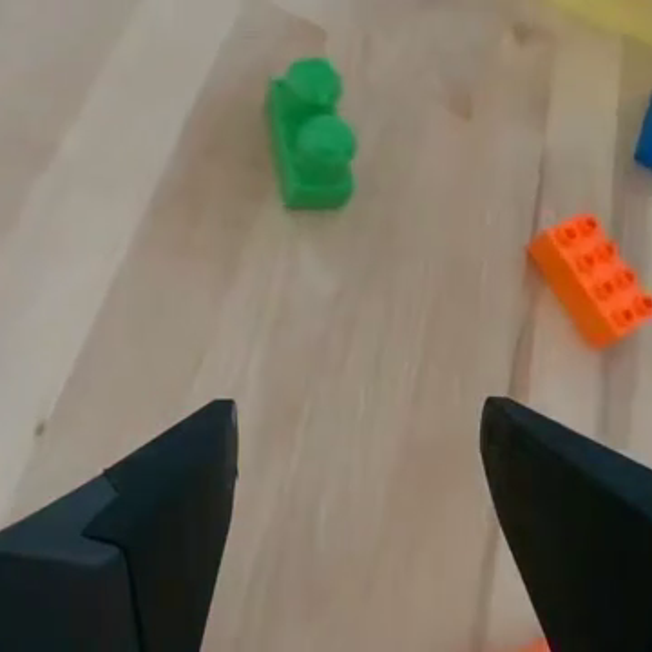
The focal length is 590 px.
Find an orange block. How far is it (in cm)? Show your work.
Location: (604, 297)
Edges: (556, 227), (628, 333)
Apparent size = √((628 − 556)² + (333 − 227)²) = 128 px
True size ≈ 6.3 cm
Distance from the camera = focal length × true size ÷ apparent size = 590 × 6.3 ÷ 128 = 29.0 cm
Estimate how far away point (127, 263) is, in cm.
25.3
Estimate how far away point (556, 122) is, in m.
0.346
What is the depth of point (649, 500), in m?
0.066
